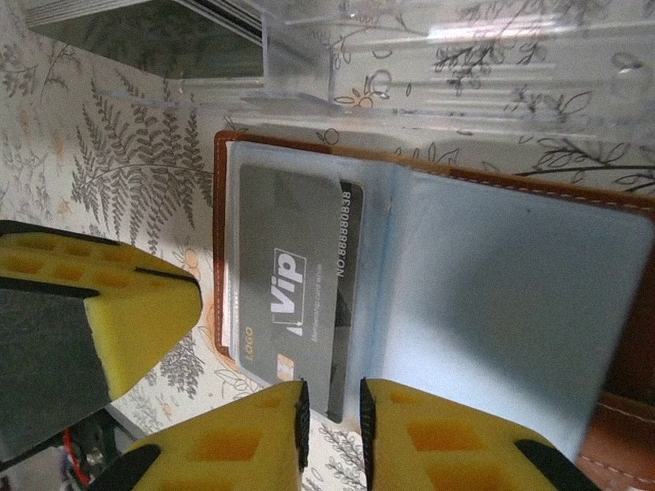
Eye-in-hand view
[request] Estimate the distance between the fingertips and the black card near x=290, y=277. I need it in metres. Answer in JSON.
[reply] {"answer_m": 0.058}
